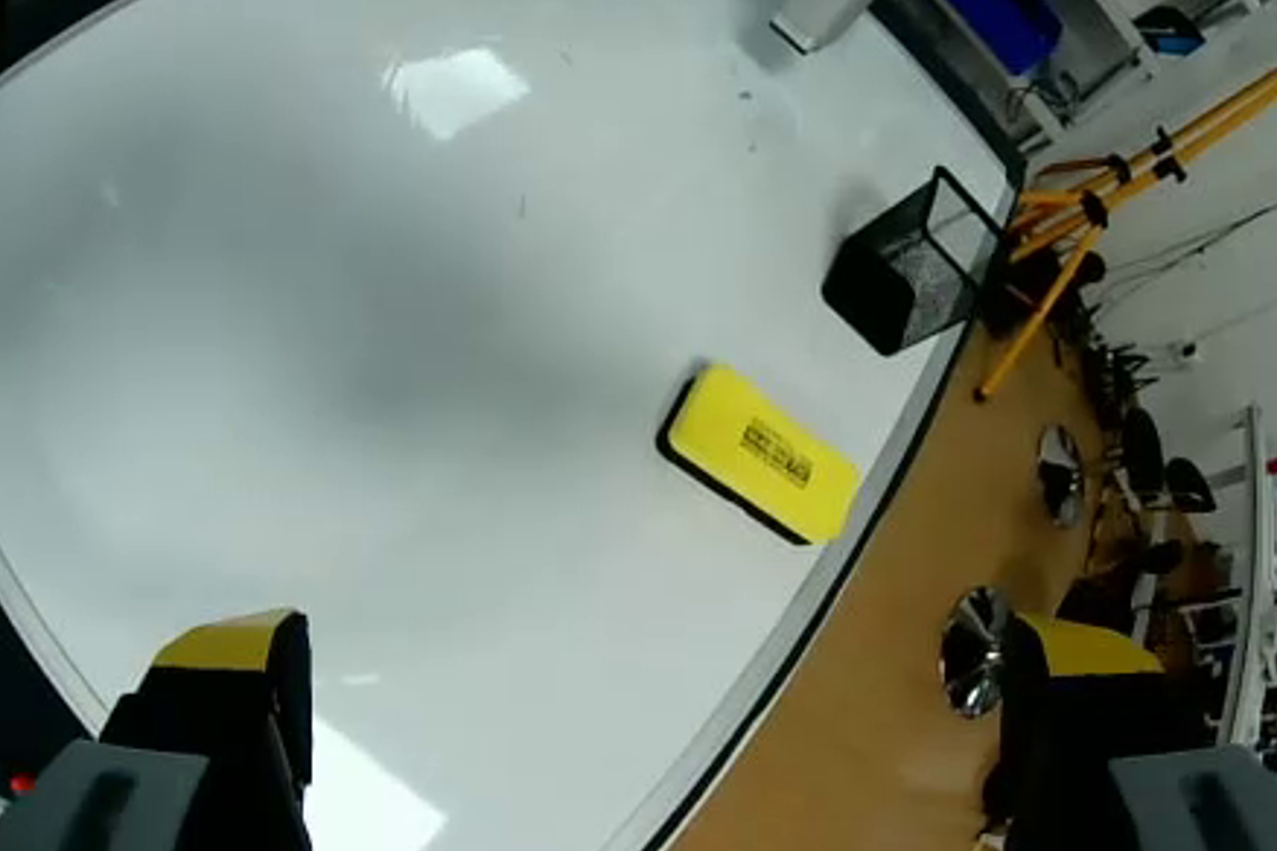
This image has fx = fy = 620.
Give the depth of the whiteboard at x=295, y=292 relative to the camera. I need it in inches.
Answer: about 9.9in
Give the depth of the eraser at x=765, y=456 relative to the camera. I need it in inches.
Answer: about 12.1in
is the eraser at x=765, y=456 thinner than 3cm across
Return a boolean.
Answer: false
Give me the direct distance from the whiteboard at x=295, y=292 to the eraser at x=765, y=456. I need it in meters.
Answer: about 0.245m
